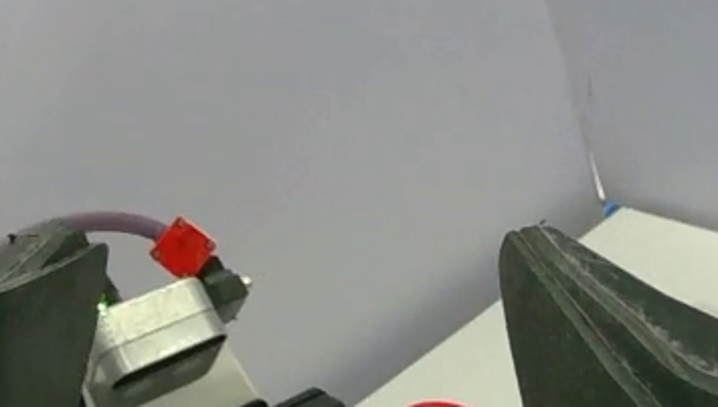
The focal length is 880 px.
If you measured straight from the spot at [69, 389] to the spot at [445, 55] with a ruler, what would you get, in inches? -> 34.0 in
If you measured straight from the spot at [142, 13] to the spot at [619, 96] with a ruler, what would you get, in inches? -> 21.9 in
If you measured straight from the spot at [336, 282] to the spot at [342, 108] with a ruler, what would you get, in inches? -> 7.3 in
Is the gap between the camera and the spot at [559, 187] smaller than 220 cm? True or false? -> true
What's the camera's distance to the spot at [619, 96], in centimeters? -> 102.2 cm
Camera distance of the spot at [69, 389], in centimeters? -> 13.5 cm
